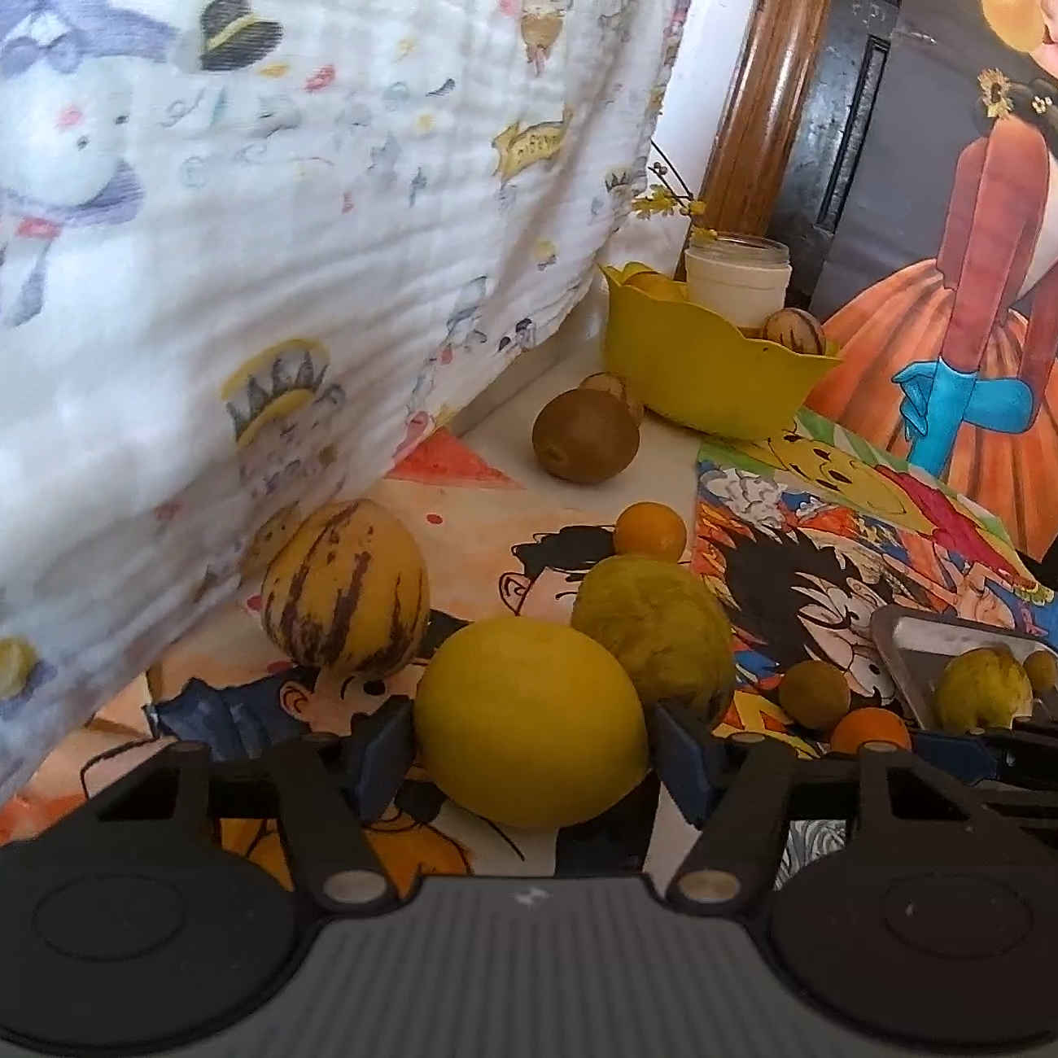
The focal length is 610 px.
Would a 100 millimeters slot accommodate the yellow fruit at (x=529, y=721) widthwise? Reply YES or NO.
YES
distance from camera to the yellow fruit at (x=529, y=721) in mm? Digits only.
127
